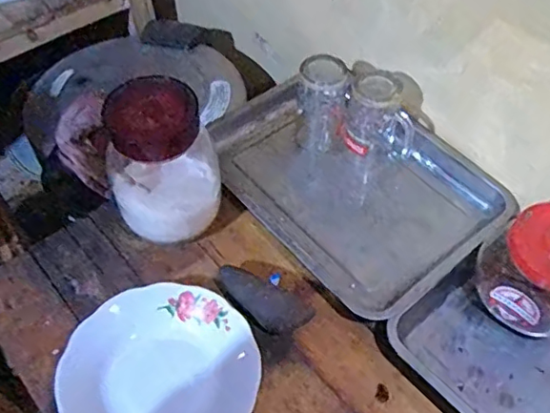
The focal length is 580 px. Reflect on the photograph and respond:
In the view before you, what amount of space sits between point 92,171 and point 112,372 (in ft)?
1.073

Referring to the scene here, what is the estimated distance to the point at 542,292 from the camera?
0.612 metres

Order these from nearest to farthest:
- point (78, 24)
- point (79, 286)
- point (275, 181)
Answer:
1. point (79, 286)
2. point (275, 181)
3. point (78, 24)

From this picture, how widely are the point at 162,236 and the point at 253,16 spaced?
58.6 centimetres

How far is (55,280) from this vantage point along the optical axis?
0.735 meters

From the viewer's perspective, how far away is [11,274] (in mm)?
739

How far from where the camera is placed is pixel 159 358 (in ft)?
2.149

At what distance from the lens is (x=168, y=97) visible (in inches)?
25.52

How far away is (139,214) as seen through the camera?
685 millimetres

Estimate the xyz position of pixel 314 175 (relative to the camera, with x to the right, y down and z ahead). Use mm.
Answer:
(57, -45, 841)

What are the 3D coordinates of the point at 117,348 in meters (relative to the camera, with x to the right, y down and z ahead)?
(-0.177, 0.160, 0.655)

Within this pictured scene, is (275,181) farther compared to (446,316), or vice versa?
(275,181)

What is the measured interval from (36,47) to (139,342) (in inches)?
29.80

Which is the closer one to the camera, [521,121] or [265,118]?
[521,121]

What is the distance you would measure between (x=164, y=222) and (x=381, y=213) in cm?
30.1

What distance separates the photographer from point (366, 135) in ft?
2.611

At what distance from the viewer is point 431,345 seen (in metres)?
0.670

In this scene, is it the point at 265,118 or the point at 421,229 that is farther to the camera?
the point at 265,118

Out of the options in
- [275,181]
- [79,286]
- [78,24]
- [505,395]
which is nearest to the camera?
[505,395]

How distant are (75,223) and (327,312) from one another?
0.358m

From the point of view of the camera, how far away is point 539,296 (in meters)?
0.616

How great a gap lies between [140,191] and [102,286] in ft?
0.477

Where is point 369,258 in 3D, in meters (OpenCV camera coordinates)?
(0.124, 0.068, 0.753)
